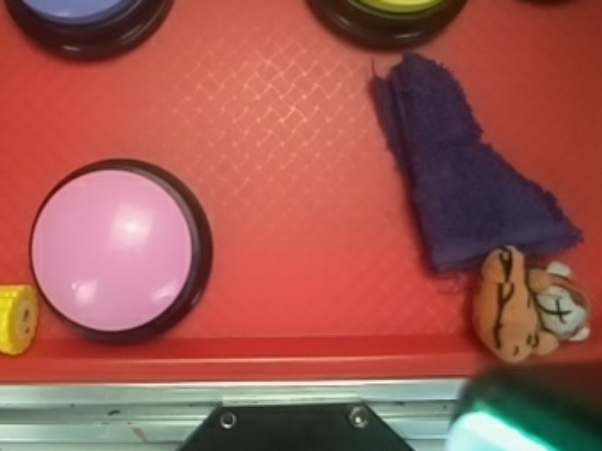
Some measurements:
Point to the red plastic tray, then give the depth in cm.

<272, 119>, 29 centimeters

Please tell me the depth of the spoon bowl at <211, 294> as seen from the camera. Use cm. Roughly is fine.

can't see any spoon bowl

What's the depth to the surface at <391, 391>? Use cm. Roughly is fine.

28 centimeters

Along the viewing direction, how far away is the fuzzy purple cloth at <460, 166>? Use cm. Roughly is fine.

28 centimeters

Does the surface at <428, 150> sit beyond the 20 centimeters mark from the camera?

yes

